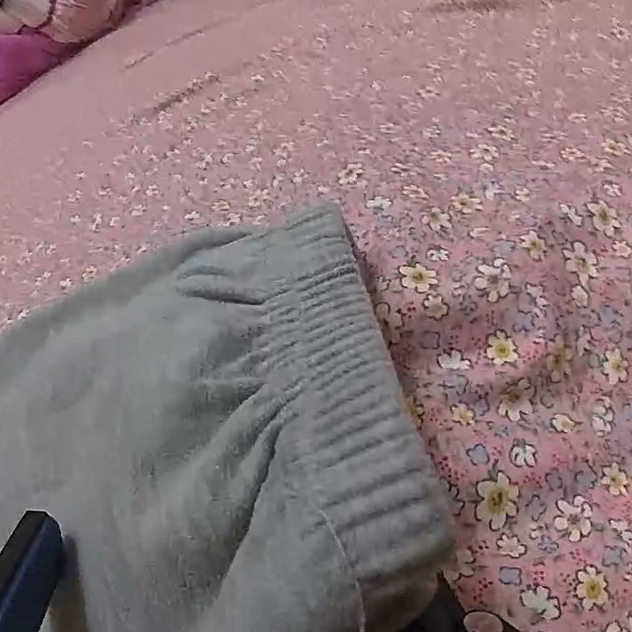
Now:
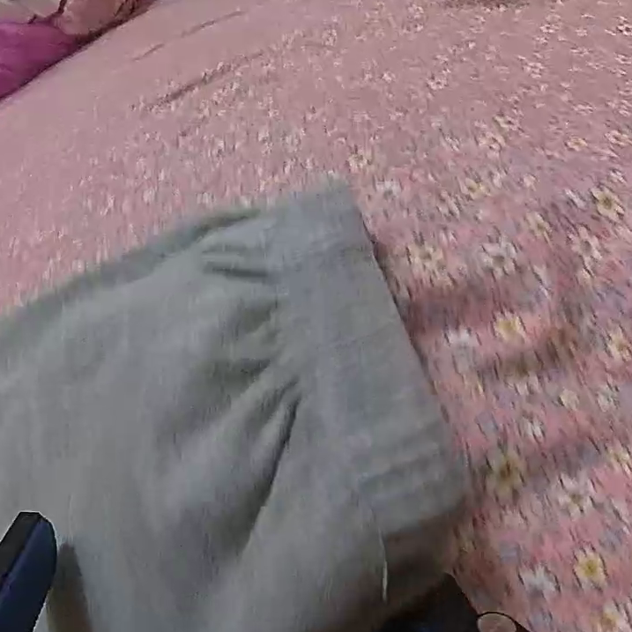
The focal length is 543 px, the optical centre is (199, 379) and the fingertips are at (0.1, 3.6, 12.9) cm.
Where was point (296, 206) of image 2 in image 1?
[282, 228]
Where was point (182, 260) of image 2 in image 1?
[167, 283]
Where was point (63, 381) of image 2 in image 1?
[51, 406]
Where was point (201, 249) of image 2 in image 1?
[186, 272]
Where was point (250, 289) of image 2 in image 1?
[234, 315]
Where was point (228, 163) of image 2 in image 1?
[217, 177]
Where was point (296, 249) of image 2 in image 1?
[281, 273]
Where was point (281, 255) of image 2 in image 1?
[266, 279]
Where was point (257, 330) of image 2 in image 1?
[240, 358]
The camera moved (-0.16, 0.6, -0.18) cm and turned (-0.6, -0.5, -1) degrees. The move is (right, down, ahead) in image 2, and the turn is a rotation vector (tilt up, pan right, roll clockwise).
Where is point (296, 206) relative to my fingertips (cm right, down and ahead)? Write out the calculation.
In image 1: (282, 228)
Lens distortion: too large to triangulate
Depth by eye ≈ 16.3 cm
Right of the camera ≈ 3.1 cm
Down from the camera ≈ -5.4 cm
From the fingertips = (right, down, depth) - fingertips = (3.1, -5.4, 16.3) - (0.1, 3.6, 12.9) = (3.0, -9.0, 3.4) cm
Is that point where the fingertips would close? no
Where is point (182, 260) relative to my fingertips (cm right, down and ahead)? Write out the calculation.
In image 1: (167, 283)
Lens distortion: small
Without the rotation = (167, 283) rotated by (0.6, 0.5, 1) degrees = (173, 277)
Parallax in y = 277 - 260 = 17 px
Pixels from centre = 277 - 379 = -102 px
Depth = (focal length × move down - pixels from centre × move ahead) / parallax = (543 × 0.6 - (-102) × (-0.18)) / 17 = (325.8 - 18.36) / 17 = 307.44 / 17 = 18.1 cm
Right of the camera = (x - centre x) × depth / focal length = (182 - 199) × 18.1 / 543 = -0.6 cm
Down from the camera = (y - centre y) × depth / focal length = (260 - 379) × 18.1 / 543 = -4.0 cm
From the fingertips = (right, down, depth) - fingertips = (-0.6, -4.0, 18.1) - (0.1, 3.6, 12.9) = (-0.7, -7.6, 5.2) cm
Is that point where the fingertips would close? no
